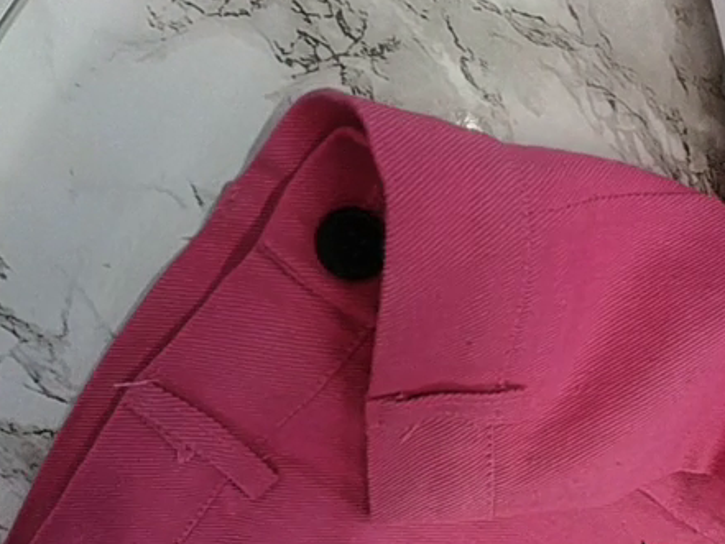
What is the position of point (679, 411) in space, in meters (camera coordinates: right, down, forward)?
(0.103, 0.045, 0.156)

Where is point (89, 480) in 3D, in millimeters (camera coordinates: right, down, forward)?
(-88, 64, 153)

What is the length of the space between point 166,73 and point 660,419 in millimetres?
186

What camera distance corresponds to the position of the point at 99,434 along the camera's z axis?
154 mm

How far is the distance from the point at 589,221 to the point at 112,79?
0.483 feet

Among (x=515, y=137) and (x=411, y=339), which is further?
(x=515, y=137)

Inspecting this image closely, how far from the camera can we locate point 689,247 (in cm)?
15.6

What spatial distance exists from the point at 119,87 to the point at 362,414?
4.85 inches

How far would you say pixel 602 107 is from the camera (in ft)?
0.595

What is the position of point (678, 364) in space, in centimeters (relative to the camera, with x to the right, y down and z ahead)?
(9.8, 2.8, 15.2)

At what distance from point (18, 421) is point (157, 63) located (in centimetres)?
11.9

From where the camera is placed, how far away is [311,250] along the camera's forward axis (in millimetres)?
159

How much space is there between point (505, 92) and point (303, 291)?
92 mm

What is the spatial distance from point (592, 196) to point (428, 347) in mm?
66

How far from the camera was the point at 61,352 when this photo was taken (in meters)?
0.152

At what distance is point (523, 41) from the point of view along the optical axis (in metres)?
0.173

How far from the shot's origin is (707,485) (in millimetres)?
178

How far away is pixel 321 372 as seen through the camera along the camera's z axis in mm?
163

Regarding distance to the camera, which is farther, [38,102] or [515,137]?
[515,137]

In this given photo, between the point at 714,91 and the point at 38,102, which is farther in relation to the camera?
the point at 714,91

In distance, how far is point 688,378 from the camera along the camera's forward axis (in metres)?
0.153
